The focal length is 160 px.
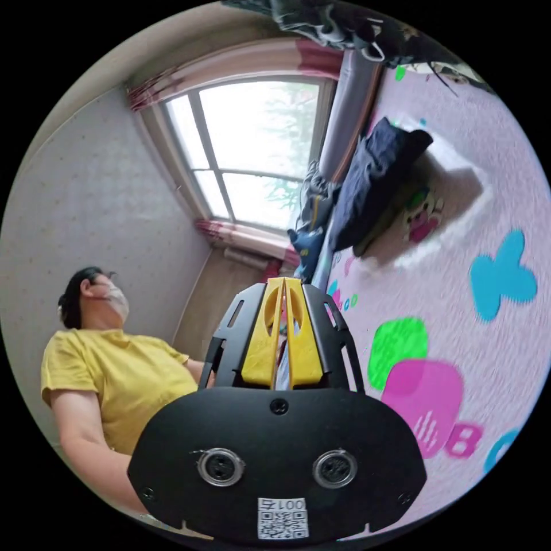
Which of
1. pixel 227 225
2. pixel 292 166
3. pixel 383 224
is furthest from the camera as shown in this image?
pixel 227 225

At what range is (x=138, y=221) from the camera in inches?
72.81

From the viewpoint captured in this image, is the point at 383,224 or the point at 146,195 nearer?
the point at 383,224

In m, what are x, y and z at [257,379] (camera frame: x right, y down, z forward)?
(-0.008, 0.040, 0.060)

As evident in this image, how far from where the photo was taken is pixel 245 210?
112.59 inches

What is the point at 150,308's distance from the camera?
2533 millimetres

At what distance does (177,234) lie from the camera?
8.913 feet

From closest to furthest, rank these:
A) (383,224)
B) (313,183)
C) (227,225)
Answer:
(383,224) → (313,183) → (227,225)

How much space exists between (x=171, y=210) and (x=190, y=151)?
109.4 centimetres

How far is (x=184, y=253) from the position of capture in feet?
10.094

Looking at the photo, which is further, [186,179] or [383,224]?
[186,179]

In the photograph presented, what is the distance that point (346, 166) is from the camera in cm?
102.0

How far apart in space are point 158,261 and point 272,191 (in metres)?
2.347

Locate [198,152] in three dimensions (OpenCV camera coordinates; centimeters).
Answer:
(-119.0, -195.1, 179.8)

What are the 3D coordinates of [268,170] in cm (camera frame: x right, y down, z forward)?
(-12.8, -156.7, 195.4)

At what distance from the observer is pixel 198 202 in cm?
263.2

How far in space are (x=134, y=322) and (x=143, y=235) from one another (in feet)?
5.120

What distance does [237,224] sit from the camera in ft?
10.214

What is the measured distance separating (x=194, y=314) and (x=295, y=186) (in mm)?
3496

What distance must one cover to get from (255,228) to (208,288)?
1.884 meters

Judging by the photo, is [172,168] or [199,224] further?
[199,224]

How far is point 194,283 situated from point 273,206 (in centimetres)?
262.9

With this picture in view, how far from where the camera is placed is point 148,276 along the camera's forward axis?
2365 millimetres
